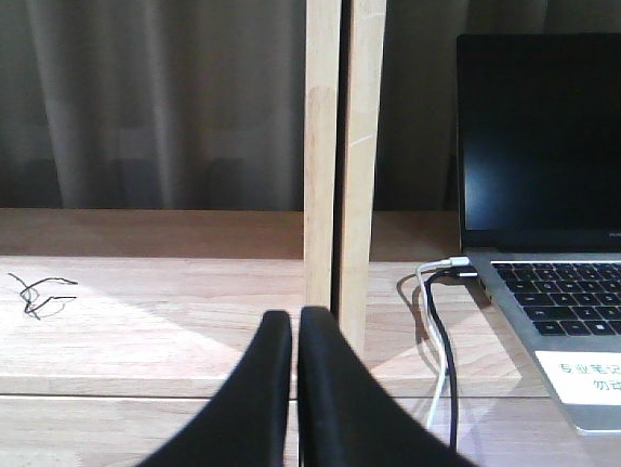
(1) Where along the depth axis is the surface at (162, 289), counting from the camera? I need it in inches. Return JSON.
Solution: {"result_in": 19.4}
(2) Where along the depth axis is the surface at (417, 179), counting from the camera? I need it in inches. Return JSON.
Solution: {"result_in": 28.6}
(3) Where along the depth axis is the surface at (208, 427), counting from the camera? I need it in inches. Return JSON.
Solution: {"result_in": 2.9}
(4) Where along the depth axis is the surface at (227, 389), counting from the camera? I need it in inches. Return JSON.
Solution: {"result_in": 3.3}
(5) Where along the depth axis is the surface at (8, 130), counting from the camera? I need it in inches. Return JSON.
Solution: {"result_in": 27.4}
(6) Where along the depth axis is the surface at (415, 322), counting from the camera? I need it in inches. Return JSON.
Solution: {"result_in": 17.9}
